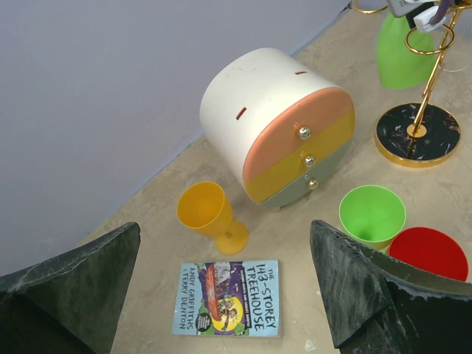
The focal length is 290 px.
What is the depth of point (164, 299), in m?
0.58
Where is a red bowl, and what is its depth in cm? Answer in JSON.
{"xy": [426, 248], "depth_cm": 36.7}
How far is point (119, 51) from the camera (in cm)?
55.1
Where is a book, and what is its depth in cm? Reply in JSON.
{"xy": [225, 298], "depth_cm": 52.5}
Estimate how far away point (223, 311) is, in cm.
51.2
